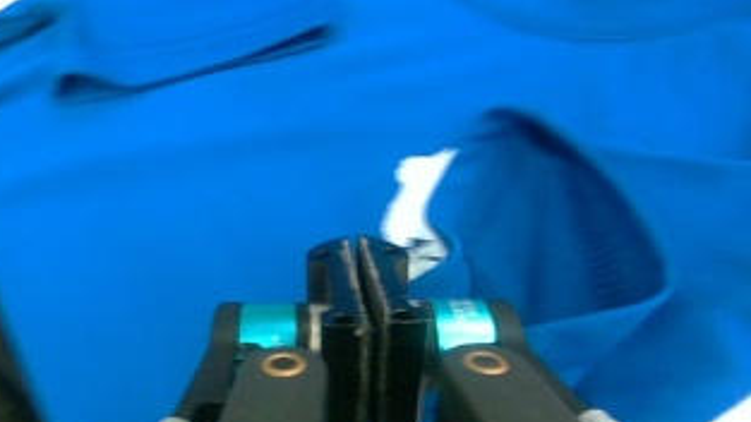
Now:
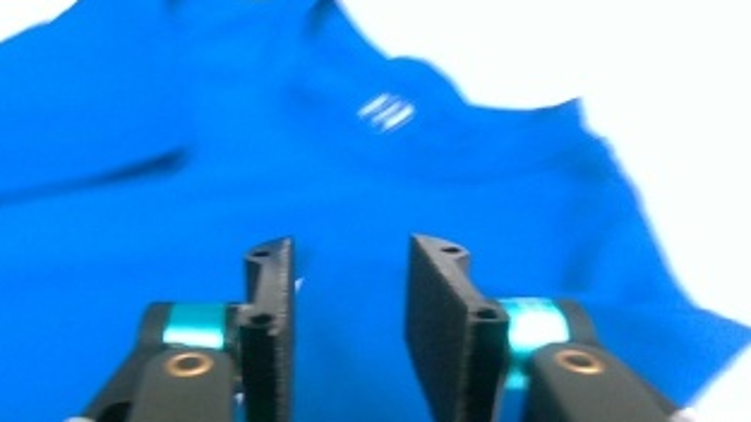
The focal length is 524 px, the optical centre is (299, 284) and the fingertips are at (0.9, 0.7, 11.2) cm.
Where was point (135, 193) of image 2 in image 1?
[290, 70]
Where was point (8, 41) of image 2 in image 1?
out of view
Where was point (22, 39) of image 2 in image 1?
out of view
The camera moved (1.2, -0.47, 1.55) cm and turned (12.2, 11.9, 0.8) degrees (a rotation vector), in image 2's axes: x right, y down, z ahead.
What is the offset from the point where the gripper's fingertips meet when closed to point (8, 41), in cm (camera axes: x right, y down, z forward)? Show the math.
In image 1: out of view, so can't triangulate
Depth by eye ~ 22.9 cm
Right of the camera ~ -12.9 cm
Down from the camera ~ -10.7 cm
Offset = (right, down, depth) - fingertips = (-12.9, -10.7, 22.9) - (0.9, 0.7, 11.2) = (-13.8, -11.4, 11.7) cm
Would closing now pinch that exact spot? no
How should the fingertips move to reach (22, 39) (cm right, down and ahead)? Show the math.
In image 1: out of view, so can't triangulate
Depth by eye ~ 23.2 cm
Right of the camera ~ -12.4 cm
Down from the camera ~ -11.0 cm
Offset = (right, down, depth) - fingertips = (-12.4, -11.0, 23.2) - (0.9, 0.7, 11.2) = (-13.3, -11.7, 12.0) cm
Would closing now pinch that exact spot? no
